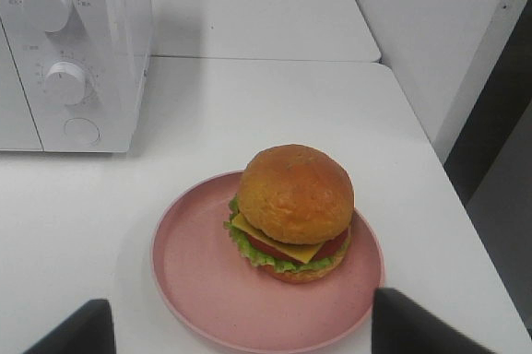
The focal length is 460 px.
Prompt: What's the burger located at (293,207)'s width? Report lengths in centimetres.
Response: 10.6 cm.

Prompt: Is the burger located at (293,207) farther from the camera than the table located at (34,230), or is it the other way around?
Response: The table.

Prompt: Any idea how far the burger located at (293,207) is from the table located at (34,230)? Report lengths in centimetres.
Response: 25.1 cm.

